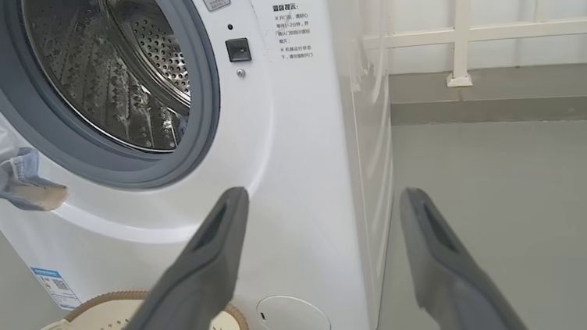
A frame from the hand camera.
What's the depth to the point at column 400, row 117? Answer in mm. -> The depth is 1081mm.
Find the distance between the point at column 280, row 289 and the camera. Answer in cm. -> It's about 52.4cm away.
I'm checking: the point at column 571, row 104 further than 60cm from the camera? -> Yes
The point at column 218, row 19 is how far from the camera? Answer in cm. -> I'd say 34.9cm.
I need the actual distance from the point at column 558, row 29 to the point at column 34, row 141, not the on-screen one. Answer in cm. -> ~116.3cm
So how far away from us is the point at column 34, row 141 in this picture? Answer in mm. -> About 516mm.
